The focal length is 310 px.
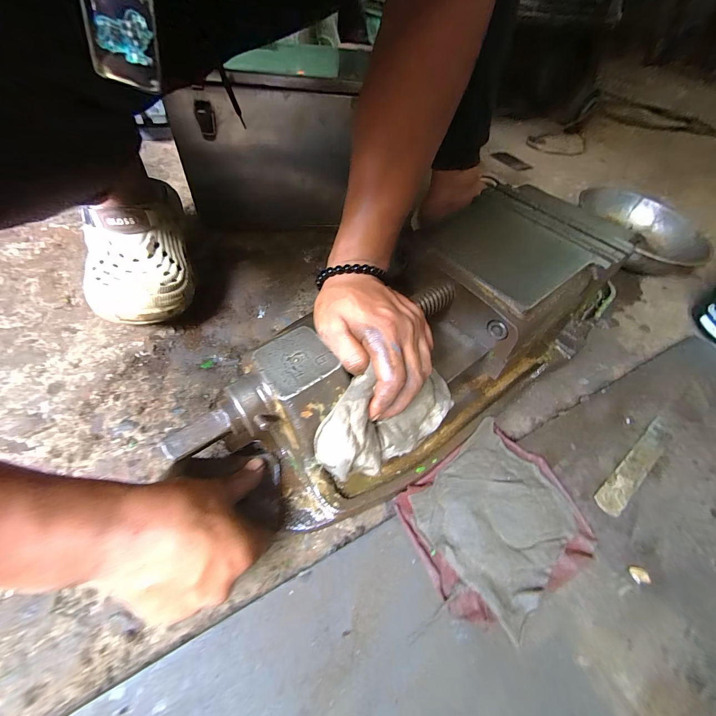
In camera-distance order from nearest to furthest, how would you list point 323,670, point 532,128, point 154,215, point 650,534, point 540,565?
point 323,670
point 540,565
point 650,534
point 154,215
point 532,128

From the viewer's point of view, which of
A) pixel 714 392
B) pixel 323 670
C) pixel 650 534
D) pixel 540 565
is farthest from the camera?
pixel 714 392

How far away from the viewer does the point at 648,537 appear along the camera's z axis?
0.985ft

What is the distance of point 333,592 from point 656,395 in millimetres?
460

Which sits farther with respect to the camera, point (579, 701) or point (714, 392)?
point (714, 392)

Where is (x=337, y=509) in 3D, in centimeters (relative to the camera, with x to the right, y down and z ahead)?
(-1.8, 13.1, 27.3)

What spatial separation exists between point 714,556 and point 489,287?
0.330 m

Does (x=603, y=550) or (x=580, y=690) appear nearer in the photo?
(x=580, y=690)

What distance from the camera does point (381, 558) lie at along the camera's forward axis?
0.272m

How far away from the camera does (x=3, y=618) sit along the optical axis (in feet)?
0.784

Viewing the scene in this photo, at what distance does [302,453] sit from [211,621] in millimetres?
147

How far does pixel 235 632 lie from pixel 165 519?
11.9 centimetres

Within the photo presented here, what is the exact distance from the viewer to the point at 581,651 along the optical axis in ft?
0.812

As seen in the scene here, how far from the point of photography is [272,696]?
0.217 m

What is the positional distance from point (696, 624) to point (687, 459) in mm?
170

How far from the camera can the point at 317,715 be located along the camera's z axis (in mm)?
213

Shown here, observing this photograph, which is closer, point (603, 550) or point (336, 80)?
point (603, 550)

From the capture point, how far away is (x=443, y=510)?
0.954 ft

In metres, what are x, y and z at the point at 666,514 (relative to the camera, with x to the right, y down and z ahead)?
(0.310, 0.157, 0.316)

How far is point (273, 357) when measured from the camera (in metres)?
0.243

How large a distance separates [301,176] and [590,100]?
4.441 feet

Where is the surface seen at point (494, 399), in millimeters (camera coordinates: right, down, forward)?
(158, 48, 364)

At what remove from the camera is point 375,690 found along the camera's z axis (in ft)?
0.726
